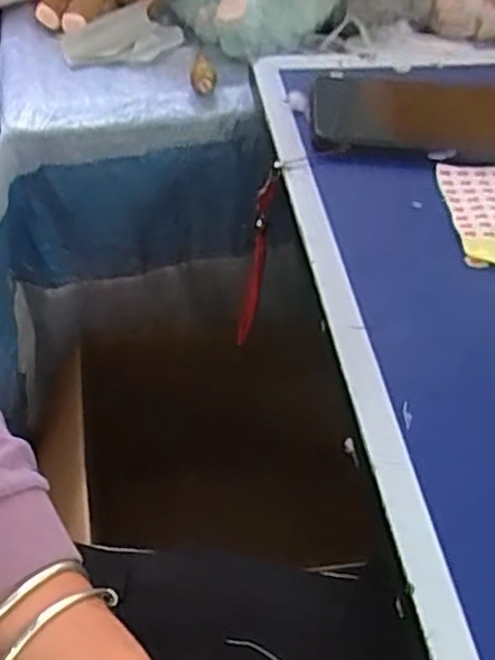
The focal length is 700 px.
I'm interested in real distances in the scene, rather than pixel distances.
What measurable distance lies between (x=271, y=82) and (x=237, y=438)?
42.9 centimetres

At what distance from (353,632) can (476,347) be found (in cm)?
19.6

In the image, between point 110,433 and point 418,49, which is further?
point 110,433

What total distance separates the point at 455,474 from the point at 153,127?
34.7cm

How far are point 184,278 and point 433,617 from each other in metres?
0.450

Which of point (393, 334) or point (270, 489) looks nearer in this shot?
point (393, 334)

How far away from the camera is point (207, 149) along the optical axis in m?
0.591

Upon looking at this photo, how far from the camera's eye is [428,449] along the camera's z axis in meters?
0.490

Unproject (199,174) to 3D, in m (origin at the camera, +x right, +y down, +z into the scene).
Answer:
(-0.042, -0.129, 0.608)

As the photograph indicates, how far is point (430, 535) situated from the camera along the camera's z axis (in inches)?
12.20

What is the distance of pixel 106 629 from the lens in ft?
0.906

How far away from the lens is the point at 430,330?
45.9cm

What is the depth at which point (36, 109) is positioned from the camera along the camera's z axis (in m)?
0.567

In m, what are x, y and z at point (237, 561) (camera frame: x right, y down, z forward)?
(-0.006, 0.144, 0.420)

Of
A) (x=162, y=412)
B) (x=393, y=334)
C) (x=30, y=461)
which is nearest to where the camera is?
(x=30, y=461)

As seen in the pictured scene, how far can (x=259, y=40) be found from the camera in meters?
0.607

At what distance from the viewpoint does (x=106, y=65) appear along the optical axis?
59.6 centimetres

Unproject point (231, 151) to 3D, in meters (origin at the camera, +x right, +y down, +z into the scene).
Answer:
(-0.015, -0.143, 0.593)

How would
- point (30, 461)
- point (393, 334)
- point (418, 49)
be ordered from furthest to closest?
point (418, 49), point (393, 334), point (30, 461)

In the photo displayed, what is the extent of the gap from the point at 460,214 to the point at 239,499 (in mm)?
544

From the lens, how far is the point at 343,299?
1.319 feet

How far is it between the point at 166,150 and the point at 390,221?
20.9 cm

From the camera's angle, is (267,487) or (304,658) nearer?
(304,658)
